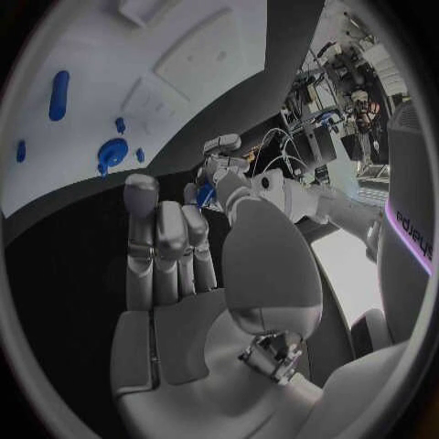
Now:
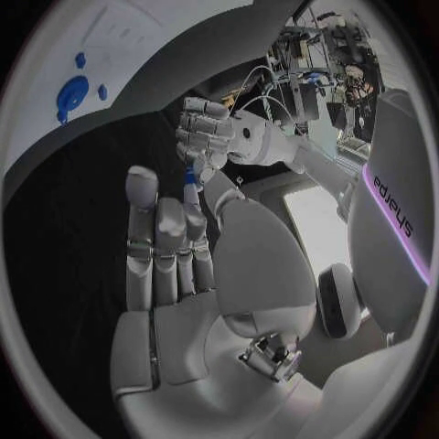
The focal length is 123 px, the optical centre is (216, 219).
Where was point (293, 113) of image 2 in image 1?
[311, 160]
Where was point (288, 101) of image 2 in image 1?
[305, 148]
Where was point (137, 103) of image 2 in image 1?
[169, 164]
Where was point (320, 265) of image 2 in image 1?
[353, 313]
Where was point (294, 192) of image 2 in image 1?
[321, 239]
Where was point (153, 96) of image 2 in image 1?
[183, 159]
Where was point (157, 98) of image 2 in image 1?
[187, 160]
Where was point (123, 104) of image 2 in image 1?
[157, 165]
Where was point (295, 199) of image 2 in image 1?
[323, 246]
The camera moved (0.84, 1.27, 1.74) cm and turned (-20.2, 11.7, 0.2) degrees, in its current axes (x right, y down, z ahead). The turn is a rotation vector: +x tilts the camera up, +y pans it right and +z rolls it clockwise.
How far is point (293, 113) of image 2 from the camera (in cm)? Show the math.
In image 1: (311, 160)
Lens distortion: too large to triangulate
Depth by eye ≈ 83.4 cm
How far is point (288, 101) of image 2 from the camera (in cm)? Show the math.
In image 1: (305, 148)
Lens distortion: too large to triangulate
Depth by eye ≈ 81.3 cm
